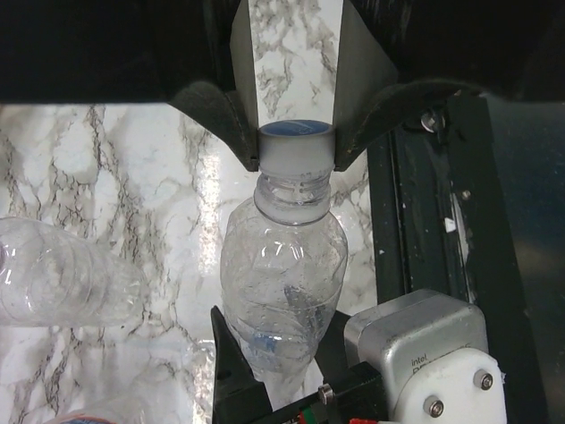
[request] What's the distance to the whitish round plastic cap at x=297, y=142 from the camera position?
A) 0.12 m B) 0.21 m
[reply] A
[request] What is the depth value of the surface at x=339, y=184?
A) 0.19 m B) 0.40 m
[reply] B
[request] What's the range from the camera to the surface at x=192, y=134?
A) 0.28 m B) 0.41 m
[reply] B
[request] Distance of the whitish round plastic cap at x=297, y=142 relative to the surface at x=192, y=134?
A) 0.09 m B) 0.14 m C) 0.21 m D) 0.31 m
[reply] D
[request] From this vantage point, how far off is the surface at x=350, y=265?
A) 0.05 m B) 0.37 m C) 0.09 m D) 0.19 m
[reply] B
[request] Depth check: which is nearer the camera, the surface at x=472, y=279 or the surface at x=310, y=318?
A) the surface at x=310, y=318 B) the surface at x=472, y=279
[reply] A
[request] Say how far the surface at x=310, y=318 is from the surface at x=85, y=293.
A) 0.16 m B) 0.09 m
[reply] A
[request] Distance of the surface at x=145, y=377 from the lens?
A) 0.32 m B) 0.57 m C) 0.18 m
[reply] A
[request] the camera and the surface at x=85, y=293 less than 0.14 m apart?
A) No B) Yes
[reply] A
